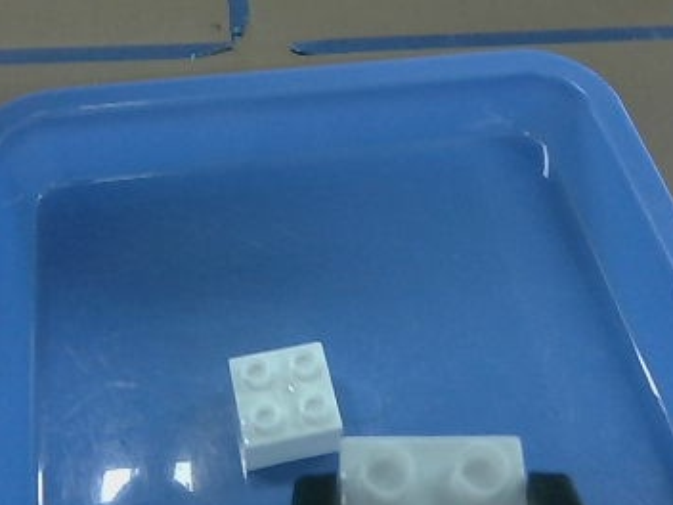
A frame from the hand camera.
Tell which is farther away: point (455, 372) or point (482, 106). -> point (482, 106)
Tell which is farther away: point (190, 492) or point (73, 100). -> point (73, 100)
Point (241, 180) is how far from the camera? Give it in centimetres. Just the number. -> 36.9
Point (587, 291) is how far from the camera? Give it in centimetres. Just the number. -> 34.5
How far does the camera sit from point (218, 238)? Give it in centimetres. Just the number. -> 35.2
